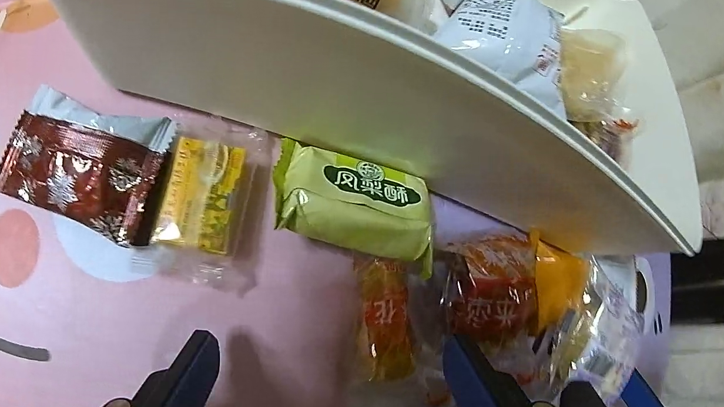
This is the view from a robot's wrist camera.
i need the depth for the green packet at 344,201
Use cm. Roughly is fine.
12 centimeters
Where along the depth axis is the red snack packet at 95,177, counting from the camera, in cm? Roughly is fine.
11 centimeters
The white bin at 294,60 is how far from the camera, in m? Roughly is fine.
0.09 meters
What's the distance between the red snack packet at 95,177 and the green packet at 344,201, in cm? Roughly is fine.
9 centimeters
